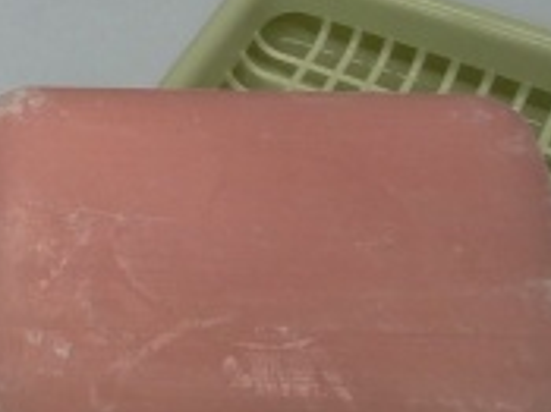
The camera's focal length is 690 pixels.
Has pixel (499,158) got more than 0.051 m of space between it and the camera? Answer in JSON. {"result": true}
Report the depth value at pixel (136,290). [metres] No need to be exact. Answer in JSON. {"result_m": 0.07}
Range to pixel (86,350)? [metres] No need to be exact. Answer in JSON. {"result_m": 0.07}
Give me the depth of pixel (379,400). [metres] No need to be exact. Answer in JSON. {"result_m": 0.07}
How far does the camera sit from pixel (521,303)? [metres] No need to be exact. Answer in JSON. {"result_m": 0.08}
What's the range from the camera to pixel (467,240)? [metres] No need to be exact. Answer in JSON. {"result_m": 0.08}
